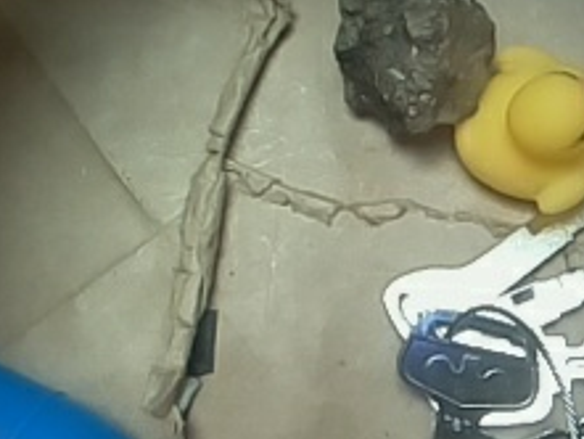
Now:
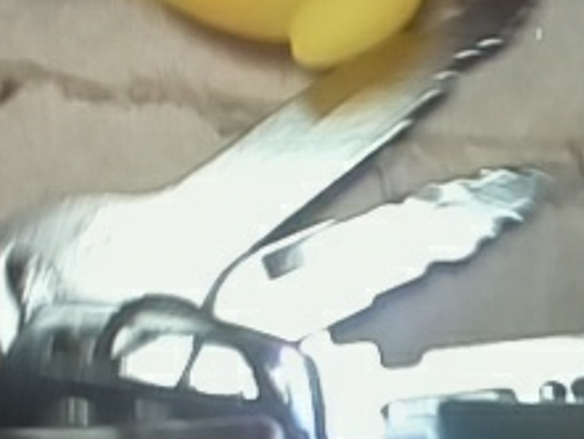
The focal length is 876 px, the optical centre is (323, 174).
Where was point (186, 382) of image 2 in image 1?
[489, 347]
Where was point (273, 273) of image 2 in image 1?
[516, 302]
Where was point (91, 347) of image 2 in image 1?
[445, 330]
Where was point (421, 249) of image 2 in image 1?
[580, 294]
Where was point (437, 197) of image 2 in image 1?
out of view
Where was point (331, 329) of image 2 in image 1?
[542, 327]
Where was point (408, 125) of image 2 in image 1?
[574, 237]
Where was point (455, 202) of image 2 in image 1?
out of view
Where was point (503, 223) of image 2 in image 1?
out of view
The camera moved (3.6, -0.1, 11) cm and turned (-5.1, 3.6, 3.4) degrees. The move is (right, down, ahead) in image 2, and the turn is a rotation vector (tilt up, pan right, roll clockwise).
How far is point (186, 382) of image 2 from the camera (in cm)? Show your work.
Match in image 1: (489, 347)
Lens distortion: small
With the camera's turn undone = (489, 347) rotated by (5.1, -3.6, -3.4) degrees = (438, 258)
Parallax in x = 438 - 186 = 252 px
Pixels from centre = 438 - 323 = 115 px
Depth = (focal length * move right - pixels from centre * move ahead) / parallax = (876 * 3.6 - 115 * 11) / 252 = (3153.6 - 1265) / 252 = 1888.6 / 252 = 7.5 cm
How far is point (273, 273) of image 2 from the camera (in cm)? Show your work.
Match in image 1: (516, 302)
Lens distortion: small
With the camera's turn undone = (516, 302) rotated by (5.1, -3.6, -3.4) degrees = (462, 212)
Parallax in x = 462 - 273 = 189 px
Pixels from centre = 462 - 323 = 139 px
Depth = (focal length * move right - pixels from centre * move ahead) / parallax = (876 * 3.6 - 139 * 11) / 189 = (3153.6 - 1529) / 189 = 1624.6 / 189 = 8.6 cm
